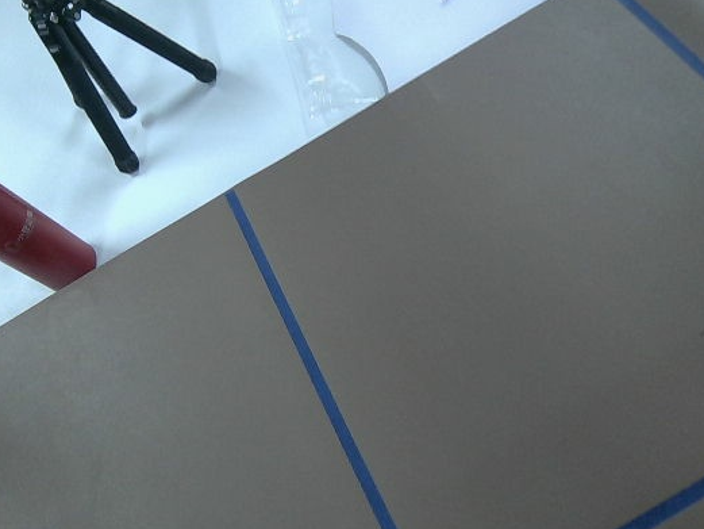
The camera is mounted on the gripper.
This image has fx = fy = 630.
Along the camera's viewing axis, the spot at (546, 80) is 55.4cm out.
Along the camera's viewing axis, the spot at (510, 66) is 56.9cm out.
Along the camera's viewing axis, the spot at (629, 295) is 46.5cm out.
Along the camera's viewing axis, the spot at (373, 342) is 49.9cm out.
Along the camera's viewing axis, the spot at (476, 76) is 57.4cm out.
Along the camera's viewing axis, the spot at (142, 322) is 55.8cm out.
